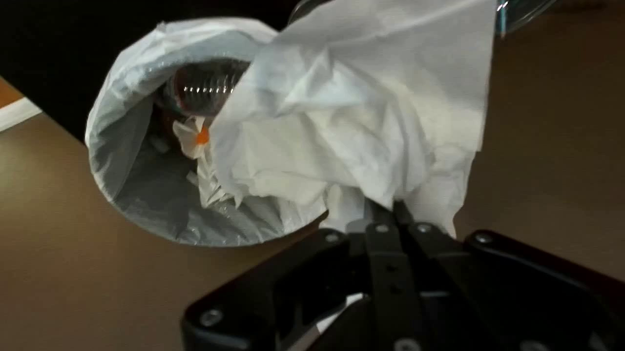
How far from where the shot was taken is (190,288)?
1.708 feet

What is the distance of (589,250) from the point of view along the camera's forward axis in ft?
1.28

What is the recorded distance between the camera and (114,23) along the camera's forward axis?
0.52m

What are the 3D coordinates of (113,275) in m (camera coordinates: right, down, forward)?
(-0.324, 0.159, 0.577)

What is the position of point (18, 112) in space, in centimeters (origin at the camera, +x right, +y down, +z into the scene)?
(-69.8, -15.2, 84.7)

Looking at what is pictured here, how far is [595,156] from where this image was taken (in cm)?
44.4

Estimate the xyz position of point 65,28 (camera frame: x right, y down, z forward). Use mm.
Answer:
(-352, -211, 508)

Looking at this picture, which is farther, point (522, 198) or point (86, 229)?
point (86, 229)

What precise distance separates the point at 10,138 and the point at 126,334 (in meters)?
0.70

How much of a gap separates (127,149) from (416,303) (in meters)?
0.38

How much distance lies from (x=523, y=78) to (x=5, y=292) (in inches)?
36.36

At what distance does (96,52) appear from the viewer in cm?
53.8

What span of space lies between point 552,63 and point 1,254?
1010 mm

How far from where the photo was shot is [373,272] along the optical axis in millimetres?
96

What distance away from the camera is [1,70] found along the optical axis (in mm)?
529

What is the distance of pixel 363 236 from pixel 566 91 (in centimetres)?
53.0

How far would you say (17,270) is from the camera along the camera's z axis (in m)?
0.64

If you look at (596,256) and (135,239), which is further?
(135,239)

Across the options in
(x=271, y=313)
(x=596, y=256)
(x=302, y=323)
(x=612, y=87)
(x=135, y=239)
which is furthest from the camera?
(x=135, y=239)

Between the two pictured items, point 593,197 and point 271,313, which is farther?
point 593,197

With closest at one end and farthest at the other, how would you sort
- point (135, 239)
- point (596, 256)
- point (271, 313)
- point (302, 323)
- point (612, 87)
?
1. point (271, 313)
2. point (302, 323)
3. point (596, 256)
4. point (612, 87)
5. point (135, 239)

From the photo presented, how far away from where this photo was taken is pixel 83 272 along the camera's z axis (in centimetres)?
59.9

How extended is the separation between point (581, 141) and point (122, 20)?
646 mm
